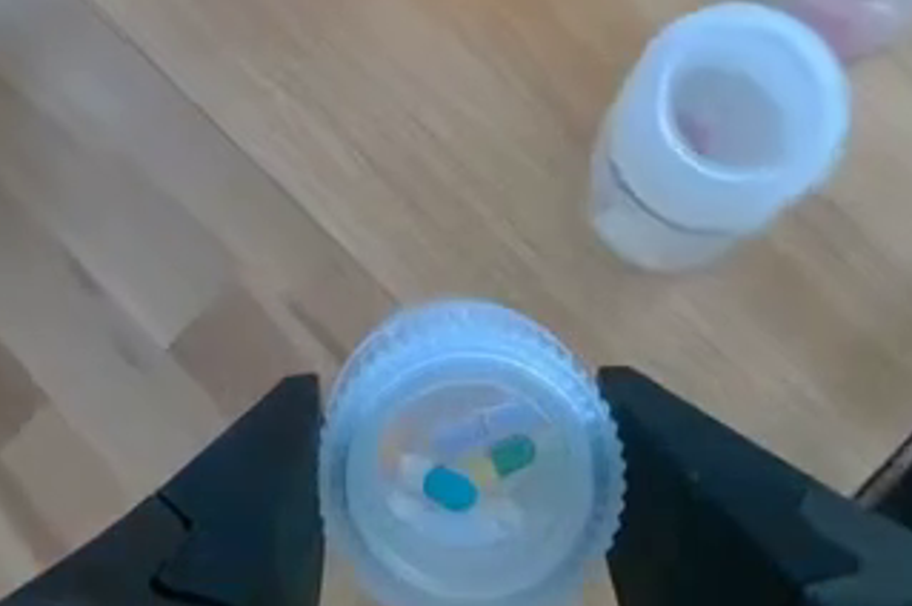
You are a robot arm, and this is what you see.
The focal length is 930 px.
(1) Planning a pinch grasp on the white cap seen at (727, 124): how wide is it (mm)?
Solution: 34 mm
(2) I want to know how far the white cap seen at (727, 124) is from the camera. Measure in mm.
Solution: 141 mm
